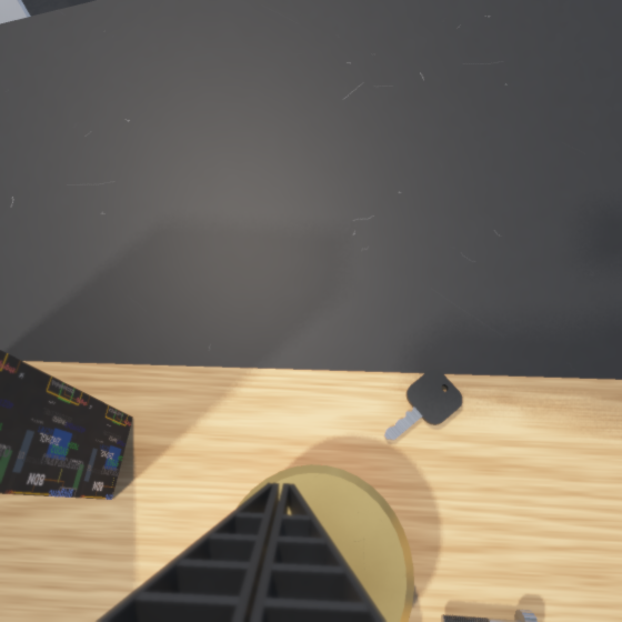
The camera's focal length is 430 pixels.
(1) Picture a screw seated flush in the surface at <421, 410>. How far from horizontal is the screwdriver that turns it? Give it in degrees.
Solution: Around 86°.
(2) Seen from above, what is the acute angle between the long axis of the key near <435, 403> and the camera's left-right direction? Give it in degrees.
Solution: Around 37°.
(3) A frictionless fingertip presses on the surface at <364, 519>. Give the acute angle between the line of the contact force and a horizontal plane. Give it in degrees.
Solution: Around 90°.
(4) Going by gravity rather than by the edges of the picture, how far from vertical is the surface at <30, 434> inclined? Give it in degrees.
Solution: Around 0°.
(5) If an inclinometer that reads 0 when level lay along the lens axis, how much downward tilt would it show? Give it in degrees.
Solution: Around 65°.
